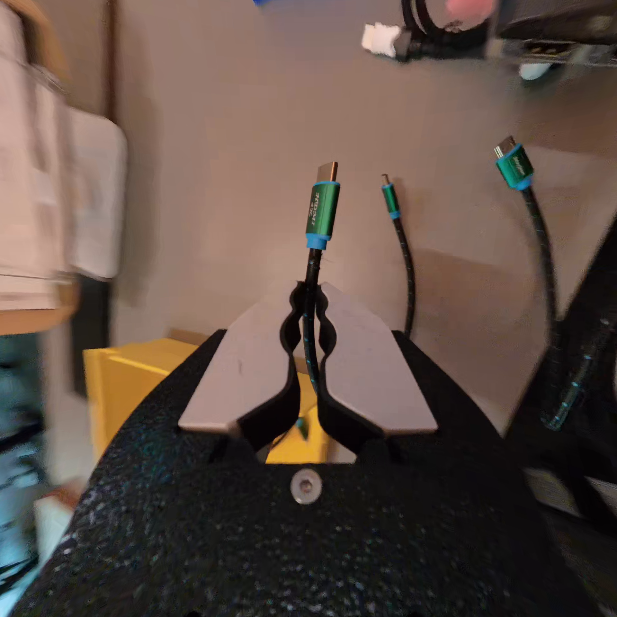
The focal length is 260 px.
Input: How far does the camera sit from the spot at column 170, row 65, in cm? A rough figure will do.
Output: Approximately 32 cm.
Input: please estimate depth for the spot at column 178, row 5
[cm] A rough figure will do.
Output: Approximately 31 cm.
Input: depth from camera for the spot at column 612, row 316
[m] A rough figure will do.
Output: Approximately 0.28 m.
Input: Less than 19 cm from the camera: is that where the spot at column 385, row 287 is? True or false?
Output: False.
